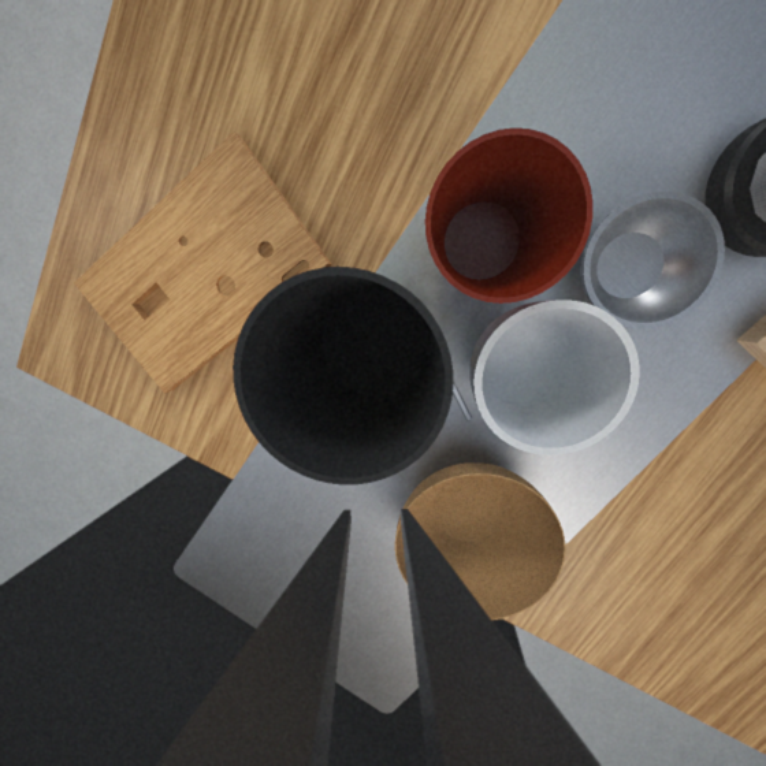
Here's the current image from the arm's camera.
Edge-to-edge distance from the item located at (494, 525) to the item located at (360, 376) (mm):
56
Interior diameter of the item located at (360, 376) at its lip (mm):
89
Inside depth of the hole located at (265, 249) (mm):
5
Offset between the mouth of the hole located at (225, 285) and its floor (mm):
4
